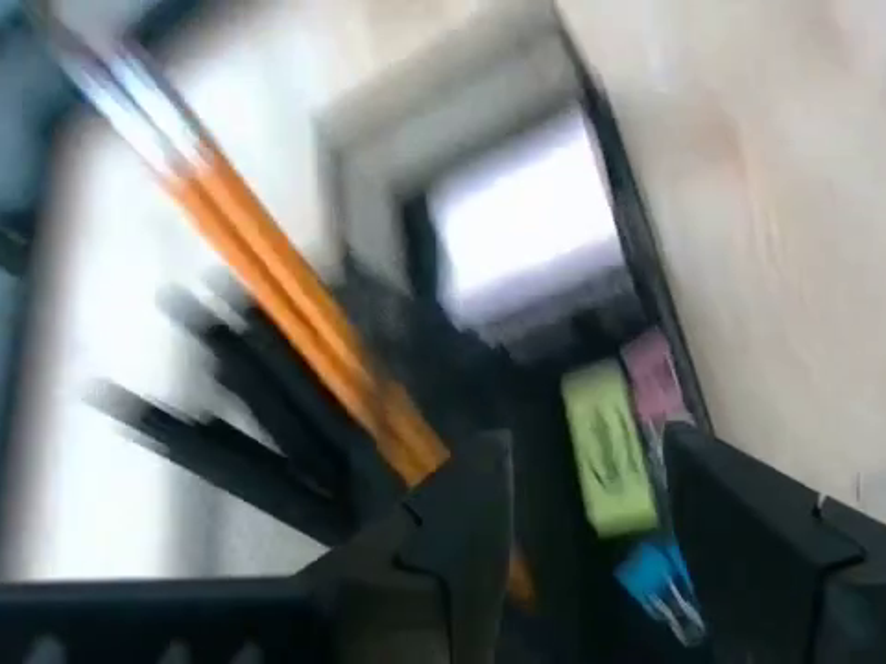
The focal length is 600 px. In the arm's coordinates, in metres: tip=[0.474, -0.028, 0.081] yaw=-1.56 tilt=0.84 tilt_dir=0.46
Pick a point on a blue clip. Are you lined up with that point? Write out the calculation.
Blue clip: at (654, 572)
Spot straight below the gripper: (689, 499)
Error right in the image ≈ -0.009 m
Error up in the image ≈ -0.021 m
Image right, in the arm's axes = (cos(yaw), sin(yaw)) = (cos(-1.56), sin(-1.56)) = (0.011, -1.000)
Image up, in the arm's axes = (-sin(yaw), cos(yaw)) = (1.000, 0.011)
Move = error right · image right + error up · image up = -0.009 · (0.011, -1.000) + (-0.021) · (1.000, 0.011) = (-0.021, 0.009) m
Goal = tip + move = (0.474, -0.028) + (-0.021, 0.009) = (0.453, -0.019) m
Length of the move = √((-0.021)² + 0.009²) = 0.023 m
Lined up (within 0.02 m)? 0.023 ≥ 0.02, so no
